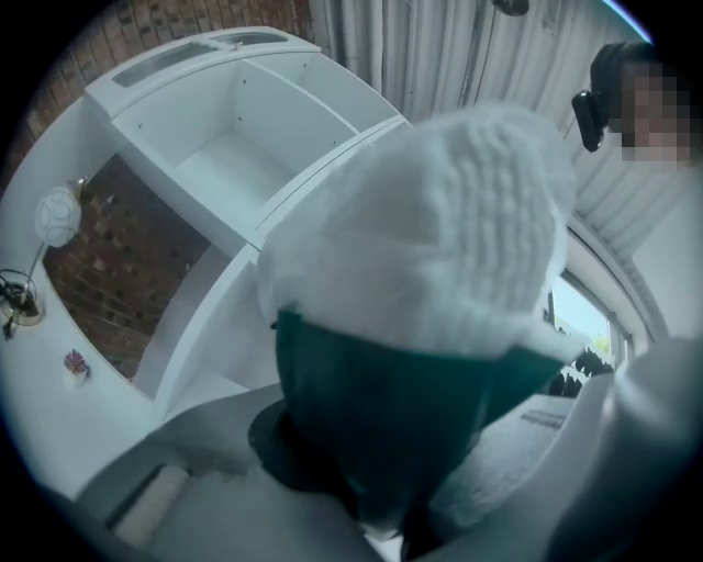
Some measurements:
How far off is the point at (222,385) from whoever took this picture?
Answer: The depth is 26.3 centimeters.
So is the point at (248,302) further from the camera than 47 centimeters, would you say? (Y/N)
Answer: N.
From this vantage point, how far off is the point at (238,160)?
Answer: 35.5 centimeters or so.
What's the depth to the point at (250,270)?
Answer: That's 17.5 centimeters.
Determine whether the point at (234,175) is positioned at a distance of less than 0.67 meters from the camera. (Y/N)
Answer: Y.
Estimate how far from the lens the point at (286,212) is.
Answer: That's 19.3 centimeters.
